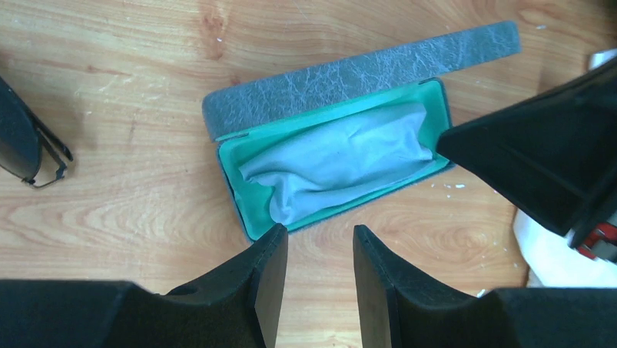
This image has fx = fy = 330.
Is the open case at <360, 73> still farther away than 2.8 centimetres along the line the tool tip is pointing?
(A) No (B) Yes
B
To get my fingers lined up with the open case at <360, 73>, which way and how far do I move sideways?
Right 1.6 centimetres
